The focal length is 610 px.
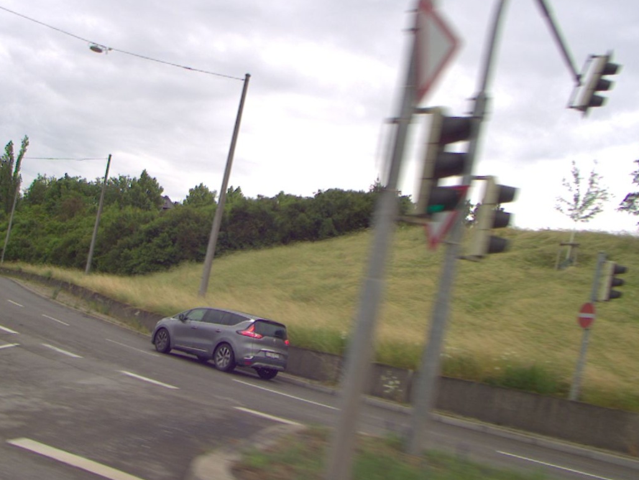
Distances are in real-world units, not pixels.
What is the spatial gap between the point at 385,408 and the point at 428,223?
1125 cm

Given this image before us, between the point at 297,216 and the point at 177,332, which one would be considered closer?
the point at 177,332

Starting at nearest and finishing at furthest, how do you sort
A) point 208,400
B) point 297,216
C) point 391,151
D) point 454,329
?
point 391,151 → point 208,400 → point 454,329 → point 297,216

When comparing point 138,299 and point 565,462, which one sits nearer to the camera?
point 565,462

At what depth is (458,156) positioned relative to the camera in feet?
15.9

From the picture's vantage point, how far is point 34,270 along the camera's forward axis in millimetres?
59711

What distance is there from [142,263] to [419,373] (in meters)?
33.8

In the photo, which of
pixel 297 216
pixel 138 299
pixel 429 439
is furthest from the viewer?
pixel 297 216

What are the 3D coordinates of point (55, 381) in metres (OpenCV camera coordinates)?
(-3.85, 1.97, 8.36)

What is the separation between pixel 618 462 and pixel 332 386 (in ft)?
23.2

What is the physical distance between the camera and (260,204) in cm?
4445

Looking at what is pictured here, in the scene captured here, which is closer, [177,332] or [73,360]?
[73,360]

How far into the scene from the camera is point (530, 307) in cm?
2054

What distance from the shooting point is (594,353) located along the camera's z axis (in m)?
17.0

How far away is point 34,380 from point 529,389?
11014 millimetres

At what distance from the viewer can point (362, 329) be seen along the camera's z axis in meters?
4.92

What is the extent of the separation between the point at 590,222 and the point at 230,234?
25102 mm

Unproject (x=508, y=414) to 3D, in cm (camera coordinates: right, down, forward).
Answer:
(421, 382, 1457)

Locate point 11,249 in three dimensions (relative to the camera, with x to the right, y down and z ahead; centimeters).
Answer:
(-3777, 90, 7082)

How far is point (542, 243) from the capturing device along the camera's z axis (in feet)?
101

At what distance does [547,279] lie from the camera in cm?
2367

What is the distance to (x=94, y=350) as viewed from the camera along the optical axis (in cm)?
1349

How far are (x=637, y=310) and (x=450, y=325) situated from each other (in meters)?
5.35
